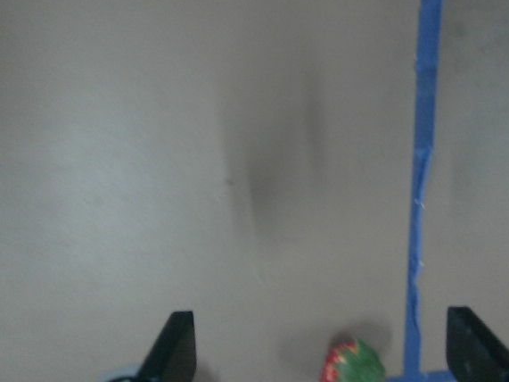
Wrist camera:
distance from fingertips to the strawberry?
(A) 5.1cm
(B) 7.8cm
B
